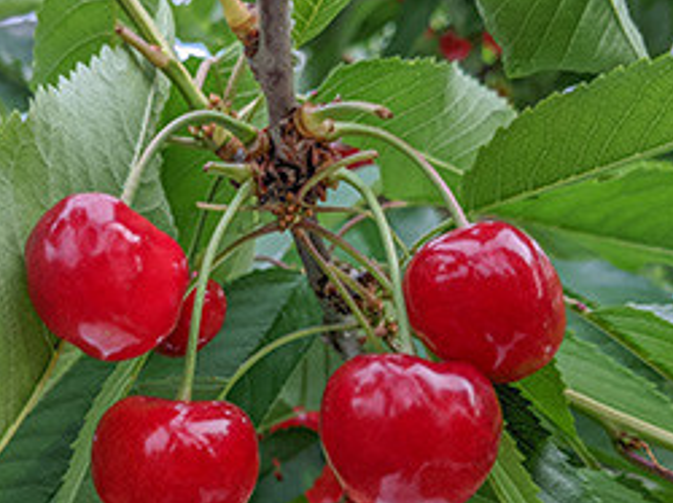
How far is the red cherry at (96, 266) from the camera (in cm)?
11.6
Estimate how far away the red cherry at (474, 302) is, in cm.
12.3
